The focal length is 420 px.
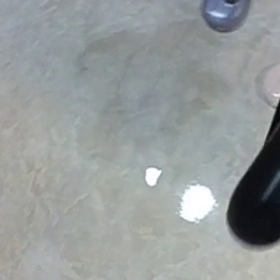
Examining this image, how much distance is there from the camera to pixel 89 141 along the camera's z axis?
0.47 metres

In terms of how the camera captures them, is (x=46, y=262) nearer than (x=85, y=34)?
Yes

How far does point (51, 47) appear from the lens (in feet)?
1.68

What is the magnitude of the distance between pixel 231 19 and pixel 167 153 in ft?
0.53

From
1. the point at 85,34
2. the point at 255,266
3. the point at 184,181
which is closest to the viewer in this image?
the point at 255,266

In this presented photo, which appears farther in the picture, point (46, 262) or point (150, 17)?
point (150, 17)

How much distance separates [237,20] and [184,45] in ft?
0.22

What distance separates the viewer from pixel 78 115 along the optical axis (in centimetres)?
48.1

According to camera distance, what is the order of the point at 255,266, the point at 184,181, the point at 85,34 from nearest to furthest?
the point at 255,266, the point at 184,181, the point at 85,34

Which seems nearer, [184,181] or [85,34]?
[184,181]

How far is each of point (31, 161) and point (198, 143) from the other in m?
0.20

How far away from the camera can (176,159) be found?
440 mm

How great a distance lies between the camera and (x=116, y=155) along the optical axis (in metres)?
0.46

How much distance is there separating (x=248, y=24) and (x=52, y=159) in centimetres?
27.0

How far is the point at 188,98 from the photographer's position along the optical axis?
17.75 inches

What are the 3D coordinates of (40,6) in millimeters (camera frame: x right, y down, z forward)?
(-133, -177, 532)

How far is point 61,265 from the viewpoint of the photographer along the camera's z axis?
0.45 m

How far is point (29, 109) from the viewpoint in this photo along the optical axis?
1.643ft

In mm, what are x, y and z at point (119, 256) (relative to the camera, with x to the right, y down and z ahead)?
(-22, 123, 433)

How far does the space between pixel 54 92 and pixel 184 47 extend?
0.16m

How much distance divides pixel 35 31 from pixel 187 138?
0.25 metres

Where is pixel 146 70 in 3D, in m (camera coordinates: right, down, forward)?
(0.007, -0.079, 0.471)

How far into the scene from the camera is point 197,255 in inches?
16.24
